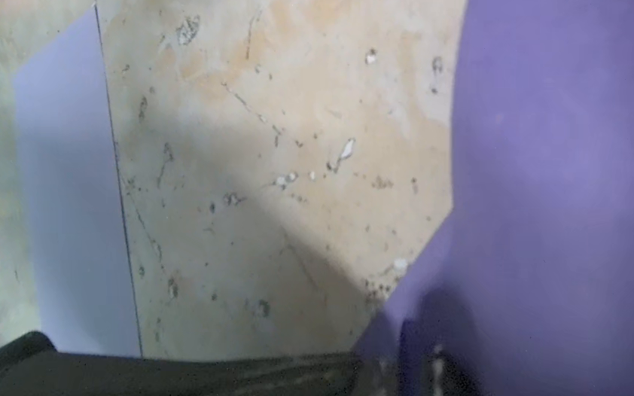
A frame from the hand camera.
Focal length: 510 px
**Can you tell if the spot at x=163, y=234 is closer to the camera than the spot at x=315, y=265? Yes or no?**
No

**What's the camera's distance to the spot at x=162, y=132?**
0.180 metres

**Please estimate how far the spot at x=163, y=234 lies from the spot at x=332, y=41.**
0.107 metres

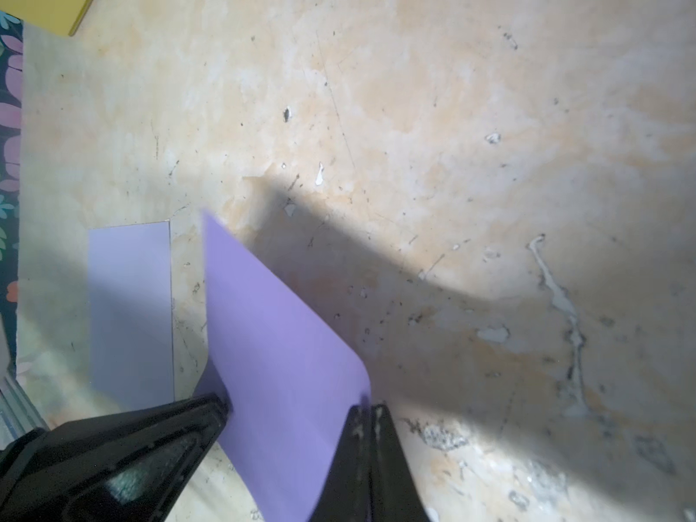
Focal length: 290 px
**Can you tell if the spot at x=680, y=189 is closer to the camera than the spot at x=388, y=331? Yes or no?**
Yes

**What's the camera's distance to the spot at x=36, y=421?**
0.388 metres

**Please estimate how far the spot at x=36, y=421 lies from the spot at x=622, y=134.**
0.604 metres

